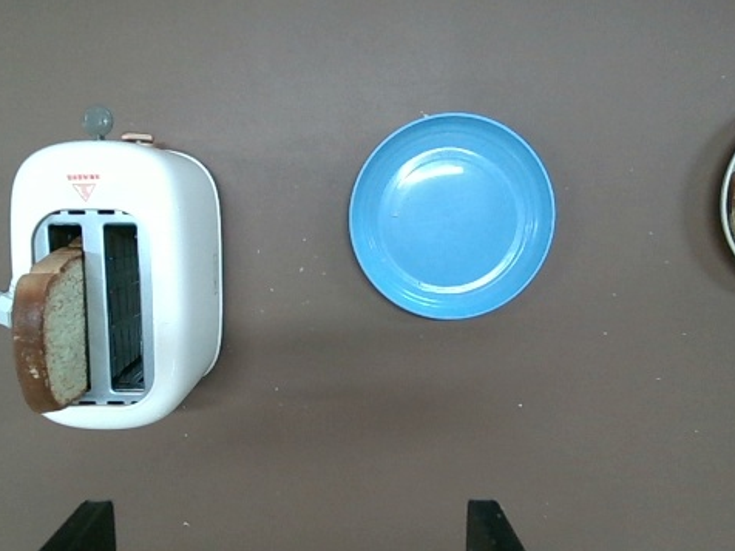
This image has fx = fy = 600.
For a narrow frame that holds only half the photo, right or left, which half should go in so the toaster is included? Left
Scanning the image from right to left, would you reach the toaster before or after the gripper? After
